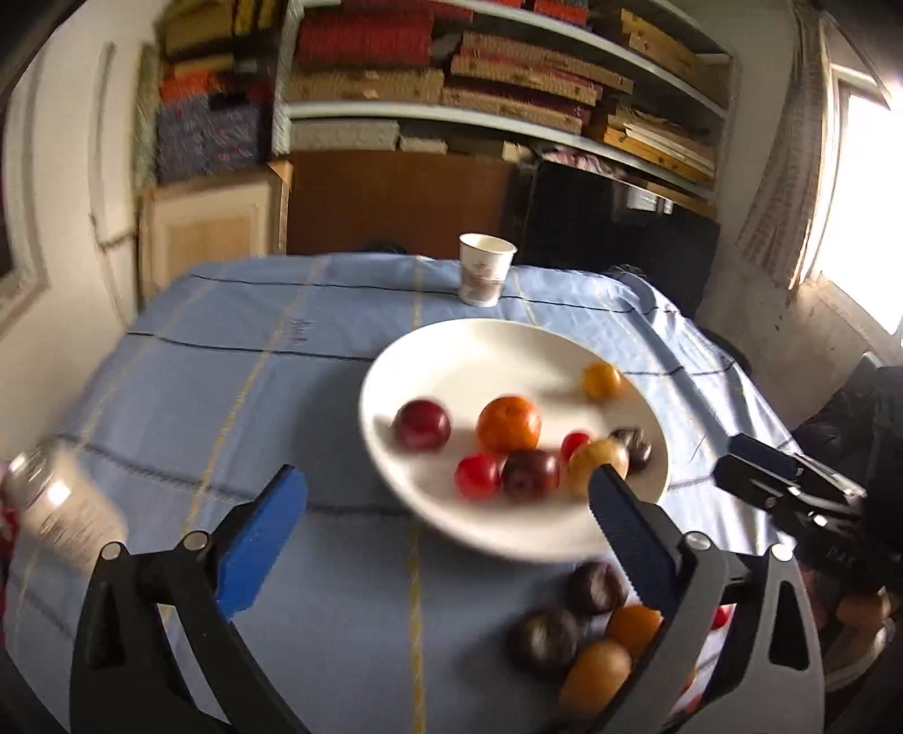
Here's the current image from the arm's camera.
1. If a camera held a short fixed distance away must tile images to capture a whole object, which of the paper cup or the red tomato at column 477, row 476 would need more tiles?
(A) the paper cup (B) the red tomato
(A)
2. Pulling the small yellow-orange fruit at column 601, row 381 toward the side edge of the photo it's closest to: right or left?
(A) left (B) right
(B)
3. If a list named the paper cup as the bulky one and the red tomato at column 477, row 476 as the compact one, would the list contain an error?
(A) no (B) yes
(A)
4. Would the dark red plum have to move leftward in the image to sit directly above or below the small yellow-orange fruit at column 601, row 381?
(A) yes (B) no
(B)
